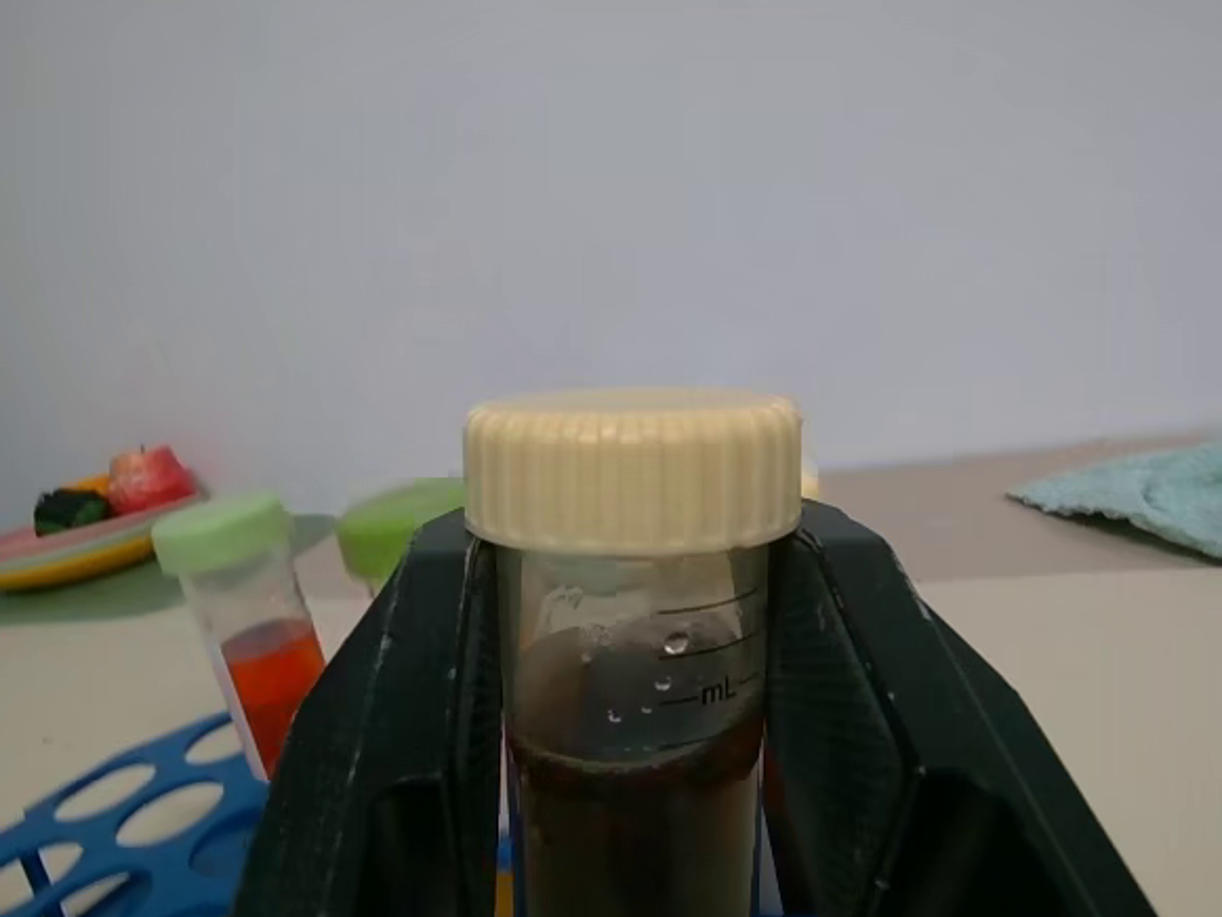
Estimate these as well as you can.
What's the minimum gripper opening that fits around the green cap seen at (x=215, y=535) in millimeters?
approx. 18 mm
How long is the green cap seen at (x=215, y=535) from one end to the other in millimeters?
approx. 35 mm
Let me know the depth of the cream cap seen at (x=583, y=472). (in millimeters)
approx. 71 mm
